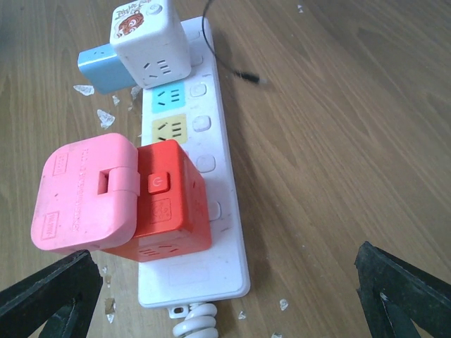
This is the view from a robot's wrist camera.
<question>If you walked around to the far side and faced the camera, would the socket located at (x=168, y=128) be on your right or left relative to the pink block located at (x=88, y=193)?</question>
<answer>Left</answer>
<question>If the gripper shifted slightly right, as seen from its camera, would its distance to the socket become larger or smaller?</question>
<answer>Larger</answer>
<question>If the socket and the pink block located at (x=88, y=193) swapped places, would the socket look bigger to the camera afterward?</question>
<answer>Yes</answer>
